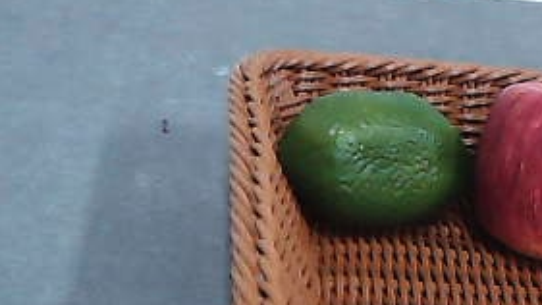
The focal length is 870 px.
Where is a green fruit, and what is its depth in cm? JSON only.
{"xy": [367, 157], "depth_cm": 34.7}
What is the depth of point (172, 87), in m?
0.513
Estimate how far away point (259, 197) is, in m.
0.287
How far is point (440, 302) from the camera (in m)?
0.345
